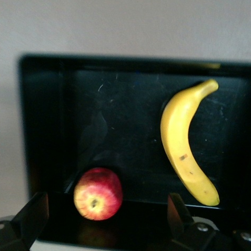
fingertips to the apple seen at [98, 194], forward component along the tool axis only?
11.3 cm.
Find the left/right offset of the apple seen at [98, 194] relative to the tips of the gripper.
Close to 2.0 cm to the left.
